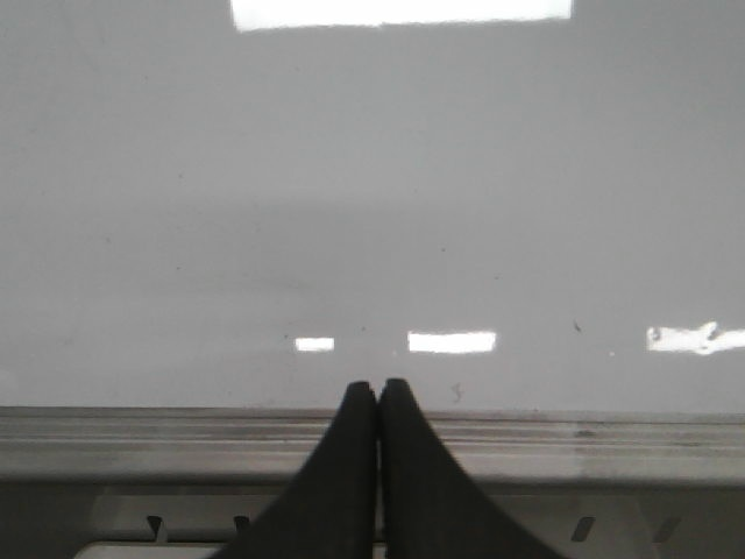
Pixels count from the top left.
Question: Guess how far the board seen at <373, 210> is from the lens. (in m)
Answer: From the viewpoint of this photo, the board seen at <373, 210> is 0.174 metres away.

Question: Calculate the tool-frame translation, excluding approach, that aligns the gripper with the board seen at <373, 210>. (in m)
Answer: The in-plane displacement from the gripper axis to the board seen at <373, 210> amounts to 0.001 metres to the left and 0.026 metres up.

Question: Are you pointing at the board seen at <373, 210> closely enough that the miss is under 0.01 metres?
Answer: No.

